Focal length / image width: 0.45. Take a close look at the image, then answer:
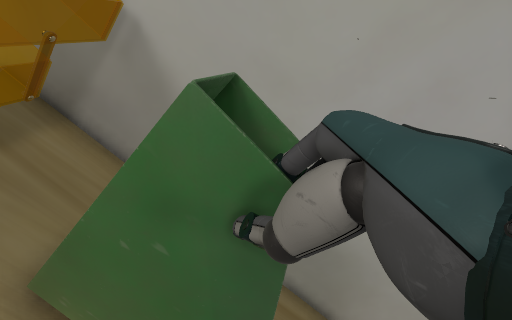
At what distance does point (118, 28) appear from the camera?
0.356m

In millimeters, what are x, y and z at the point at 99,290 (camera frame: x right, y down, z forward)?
(-156, 130, 240)

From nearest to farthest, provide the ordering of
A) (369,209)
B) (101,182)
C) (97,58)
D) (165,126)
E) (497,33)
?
1. (369,209)
2. (165,126)
3. (497,33)
4. (97,58)
5. (101,182)

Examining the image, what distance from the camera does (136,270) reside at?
216 millimetres

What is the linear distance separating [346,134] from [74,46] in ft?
1.509

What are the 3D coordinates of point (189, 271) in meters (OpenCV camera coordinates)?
(-0.056, 0.094, 0.203)

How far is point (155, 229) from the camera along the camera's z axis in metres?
0.192

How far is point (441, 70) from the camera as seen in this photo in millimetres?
315

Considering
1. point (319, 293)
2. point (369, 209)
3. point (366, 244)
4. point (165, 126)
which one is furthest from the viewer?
point (319, 293)

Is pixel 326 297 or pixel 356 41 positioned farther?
pixel 326 297

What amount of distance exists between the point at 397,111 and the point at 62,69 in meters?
0.537

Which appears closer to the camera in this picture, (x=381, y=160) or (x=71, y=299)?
(x=381, y=160)

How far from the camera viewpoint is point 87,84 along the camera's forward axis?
40.8 centimetres

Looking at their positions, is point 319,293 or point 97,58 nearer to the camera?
point 97,58

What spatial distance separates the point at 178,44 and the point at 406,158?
1.203 ft

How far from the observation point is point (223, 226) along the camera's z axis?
17.7 centimetres

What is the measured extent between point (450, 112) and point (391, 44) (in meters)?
0.131

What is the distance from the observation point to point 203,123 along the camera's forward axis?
14.8cm

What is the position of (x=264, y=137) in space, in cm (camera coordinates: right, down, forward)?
(0.9, -2.3, 24.2)

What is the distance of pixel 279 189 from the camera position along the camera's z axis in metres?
0.156

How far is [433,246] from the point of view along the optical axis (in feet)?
0.170

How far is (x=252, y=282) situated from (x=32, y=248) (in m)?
0.300

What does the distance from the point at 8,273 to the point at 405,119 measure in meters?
0.542
